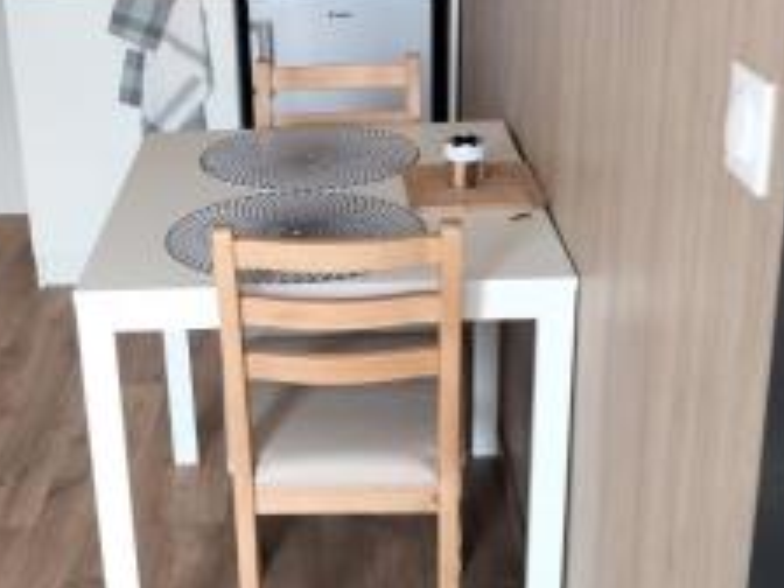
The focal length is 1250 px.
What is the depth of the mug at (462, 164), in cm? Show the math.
Opposite edges: (464, 133), (464, 189)
Real span ≈ 9.6 cm
Span in pixels = 189 - 133 = 56 px
Distance = focal length × real span / span in pixels = 1250 × 9.6 / 56 = 214.3 cm
